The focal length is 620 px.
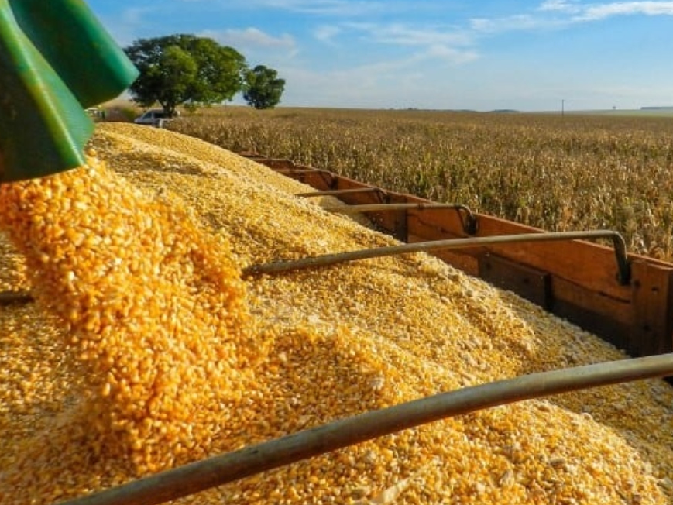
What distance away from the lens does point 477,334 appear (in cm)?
267

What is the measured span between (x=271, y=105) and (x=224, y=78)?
15.3m

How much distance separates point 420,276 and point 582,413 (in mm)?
1166

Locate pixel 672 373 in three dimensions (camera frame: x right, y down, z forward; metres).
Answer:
(0.61, 0.22, 1.11)

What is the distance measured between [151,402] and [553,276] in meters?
2.22

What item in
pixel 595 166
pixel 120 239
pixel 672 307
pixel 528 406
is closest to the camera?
pixel 120 239

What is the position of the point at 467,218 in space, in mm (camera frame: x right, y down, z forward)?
(791, -204, 3728)

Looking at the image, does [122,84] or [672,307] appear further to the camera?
[672,307]

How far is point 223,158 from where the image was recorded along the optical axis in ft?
21.6

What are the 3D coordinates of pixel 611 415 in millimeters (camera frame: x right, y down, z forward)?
(990, 587, 2197)

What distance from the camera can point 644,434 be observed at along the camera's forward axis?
6.90 feet

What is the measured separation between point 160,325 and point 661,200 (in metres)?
4.67

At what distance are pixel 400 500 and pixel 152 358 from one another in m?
0.68

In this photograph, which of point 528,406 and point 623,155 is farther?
point 623,155

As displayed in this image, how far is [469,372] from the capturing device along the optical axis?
2333 millimetres

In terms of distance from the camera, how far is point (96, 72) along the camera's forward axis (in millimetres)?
1122

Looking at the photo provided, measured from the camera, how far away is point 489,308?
286 cm

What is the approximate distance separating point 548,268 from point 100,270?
232cm

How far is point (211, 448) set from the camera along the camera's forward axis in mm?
1544

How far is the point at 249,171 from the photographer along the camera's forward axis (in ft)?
19.5

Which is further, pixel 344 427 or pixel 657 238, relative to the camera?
pixel 657 238

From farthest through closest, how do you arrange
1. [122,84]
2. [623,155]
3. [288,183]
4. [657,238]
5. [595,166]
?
[623,155] > [595,166] > [288,183] > [657,238] > [122,84]

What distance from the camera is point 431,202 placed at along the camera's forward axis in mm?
4009
